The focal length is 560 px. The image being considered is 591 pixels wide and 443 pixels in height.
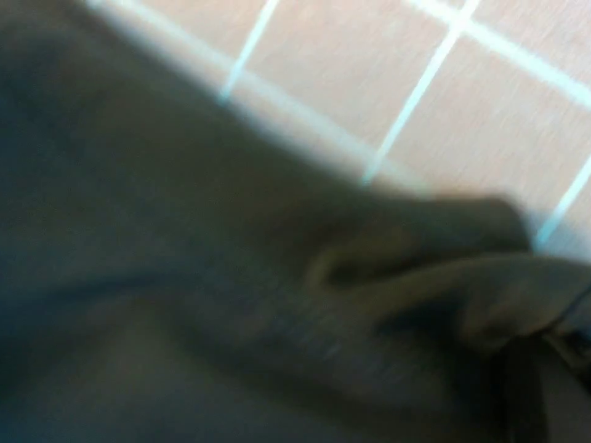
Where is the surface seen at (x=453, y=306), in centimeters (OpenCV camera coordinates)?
(3.6, 1.9, 12.5)

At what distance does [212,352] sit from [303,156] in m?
0.056

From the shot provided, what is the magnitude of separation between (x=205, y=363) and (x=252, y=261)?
0.030 meters

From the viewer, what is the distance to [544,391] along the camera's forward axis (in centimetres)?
8.6

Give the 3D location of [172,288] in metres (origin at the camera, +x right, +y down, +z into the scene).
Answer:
(-0.032, 0.018, 0.148)

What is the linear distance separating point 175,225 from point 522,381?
92mm

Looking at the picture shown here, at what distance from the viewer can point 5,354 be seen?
0.532 ft

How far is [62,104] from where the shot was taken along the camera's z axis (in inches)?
6.06

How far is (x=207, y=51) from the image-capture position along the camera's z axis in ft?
0.505

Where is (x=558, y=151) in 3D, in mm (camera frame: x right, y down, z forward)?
(66, -18, 136)

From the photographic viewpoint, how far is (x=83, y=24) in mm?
156

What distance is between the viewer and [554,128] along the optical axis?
0.136 m

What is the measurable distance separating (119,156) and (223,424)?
2.93 inches

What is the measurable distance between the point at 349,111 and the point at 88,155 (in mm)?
70

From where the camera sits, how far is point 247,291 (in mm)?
142

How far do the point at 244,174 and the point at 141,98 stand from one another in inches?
1.32

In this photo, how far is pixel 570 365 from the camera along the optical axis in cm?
9.3

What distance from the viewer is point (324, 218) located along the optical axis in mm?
140
